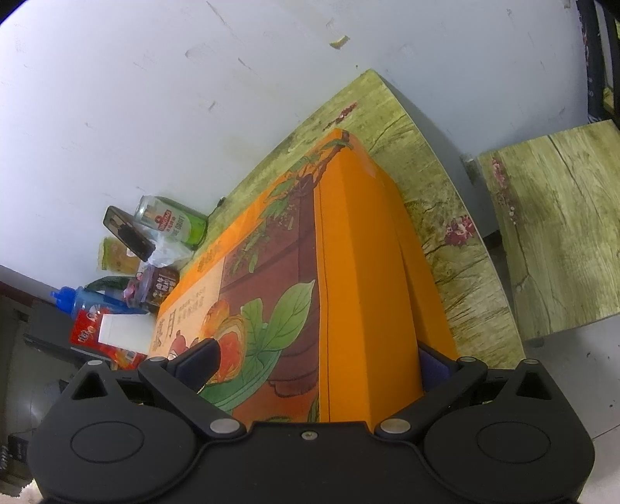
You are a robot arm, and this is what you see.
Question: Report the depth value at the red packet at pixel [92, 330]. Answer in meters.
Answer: 0.674m

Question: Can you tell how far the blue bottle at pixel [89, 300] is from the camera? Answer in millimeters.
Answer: 670mm

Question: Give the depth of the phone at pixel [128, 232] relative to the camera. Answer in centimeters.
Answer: 59.1cm

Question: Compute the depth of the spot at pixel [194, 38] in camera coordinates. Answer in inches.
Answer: 11.8in

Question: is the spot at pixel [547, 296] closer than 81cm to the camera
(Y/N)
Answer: Y

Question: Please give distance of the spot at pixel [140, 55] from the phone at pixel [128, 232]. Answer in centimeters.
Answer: 41.8cm

